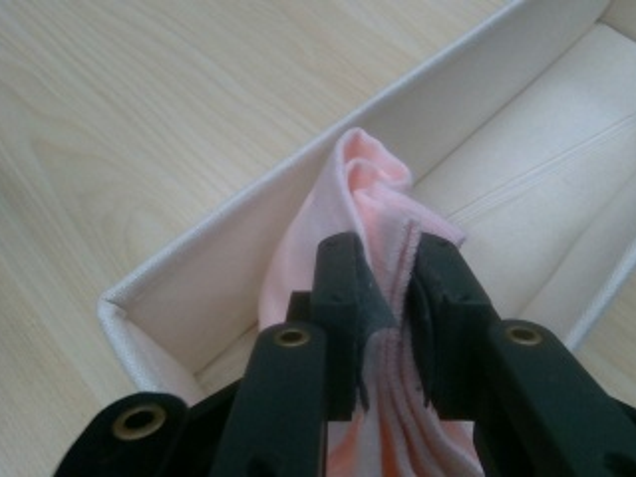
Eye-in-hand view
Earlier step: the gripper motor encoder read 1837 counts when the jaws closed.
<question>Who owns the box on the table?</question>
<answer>I can't tell from the photo who owns it.</answer>
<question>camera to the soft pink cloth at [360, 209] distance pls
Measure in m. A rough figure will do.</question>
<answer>~0.11m</answer>
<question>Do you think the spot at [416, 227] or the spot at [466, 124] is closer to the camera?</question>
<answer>the spot at [416, 227]</answer>
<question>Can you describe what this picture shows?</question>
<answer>A black gripper holds a folded pink cloth over an open off-white box on a pale wood-grain surface.</answer>
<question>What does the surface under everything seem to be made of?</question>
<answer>Light wood or wood-look laminate</answer>
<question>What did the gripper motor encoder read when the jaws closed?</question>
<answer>1837 counts</answer>
